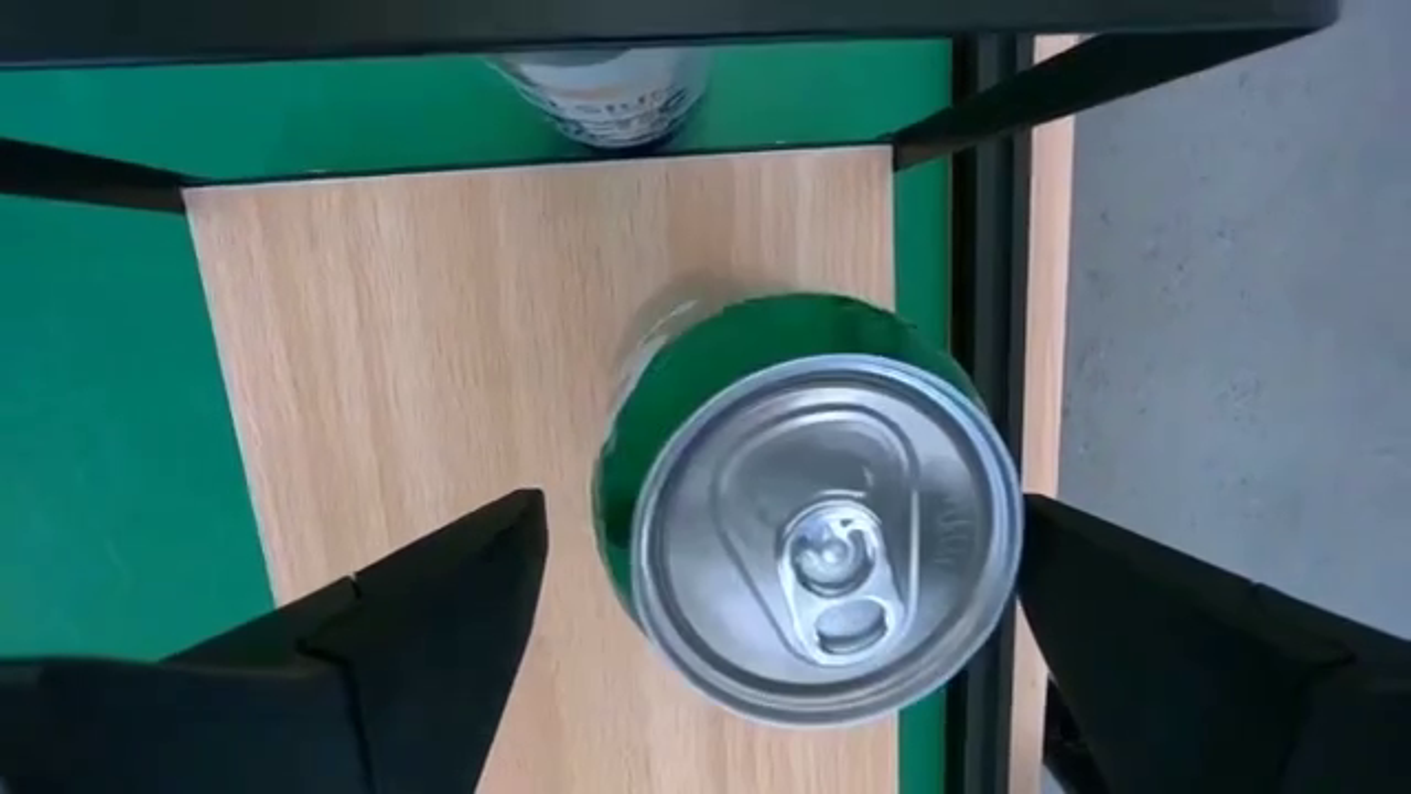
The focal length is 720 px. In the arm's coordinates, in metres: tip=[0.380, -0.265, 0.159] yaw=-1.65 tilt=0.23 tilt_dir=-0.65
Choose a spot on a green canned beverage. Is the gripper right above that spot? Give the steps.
Green canned beverage: at (805, 530)
Going straight down, the gripper lands at: (783, 519)
Offset right in the image ≈ -0.002 m
Offset up in the image ≈ 0.006 m
Image right, in the arm's axes = (cos(yaw), sin(yaw)) = (cos(-1.65), sin(-1.65)) = (-0.079, -0.997)
Image up, in the arm's axes = (-sin(yaw), cos(yaw)) = (0.997, -0.079)
Move = offset right * image right + offset up * image up = -0.002 * (-0.079, -0.997) + 0.006 * (0.997, -0.079) = (0.006, 0.002) m
Goal = tip + move = (0.380, -0.265) + (0.006, 0.002) = (0.386, -0.263) m
Length of the move = sqrt(0.006^2 + 0.002^2) = 0.006 m
Lined up (within 0.02 m)? 0.006 < 0.02, so yes
